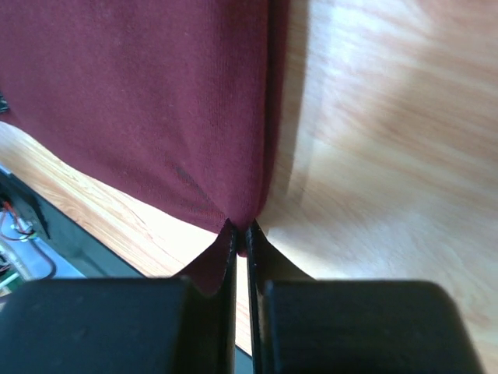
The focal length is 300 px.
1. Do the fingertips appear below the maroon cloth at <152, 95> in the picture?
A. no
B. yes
B
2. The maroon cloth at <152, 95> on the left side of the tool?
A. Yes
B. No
A
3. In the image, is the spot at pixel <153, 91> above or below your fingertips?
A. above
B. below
A
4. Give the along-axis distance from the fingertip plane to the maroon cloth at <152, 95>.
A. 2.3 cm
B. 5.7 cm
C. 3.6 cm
C
